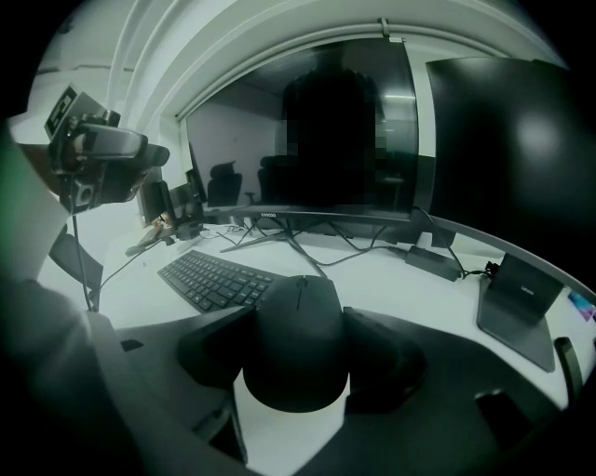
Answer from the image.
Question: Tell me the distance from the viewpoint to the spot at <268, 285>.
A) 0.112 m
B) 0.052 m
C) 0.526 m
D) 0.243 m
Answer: D

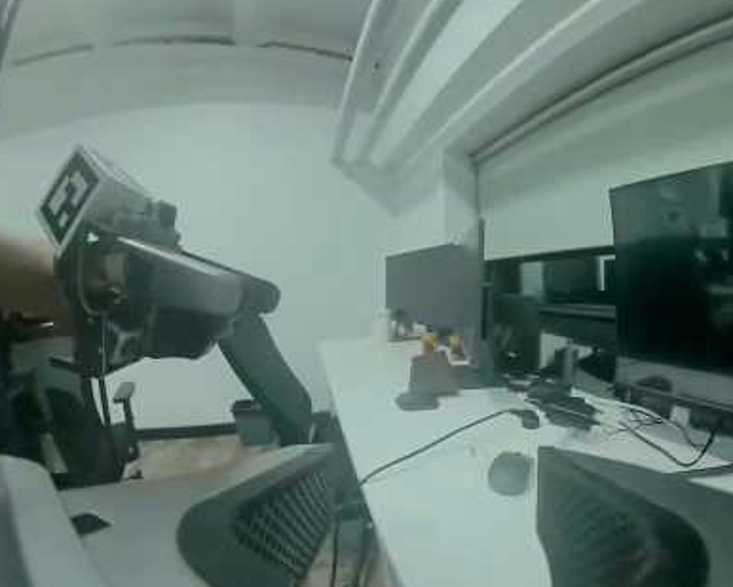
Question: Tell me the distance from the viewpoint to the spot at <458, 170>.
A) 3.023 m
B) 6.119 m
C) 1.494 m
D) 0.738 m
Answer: C

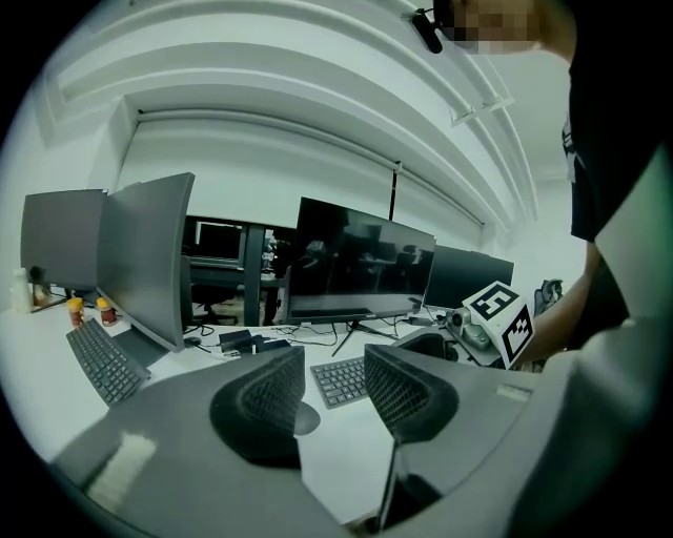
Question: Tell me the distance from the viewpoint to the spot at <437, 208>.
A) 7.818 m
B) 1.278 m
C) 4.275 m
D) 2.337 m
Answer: B

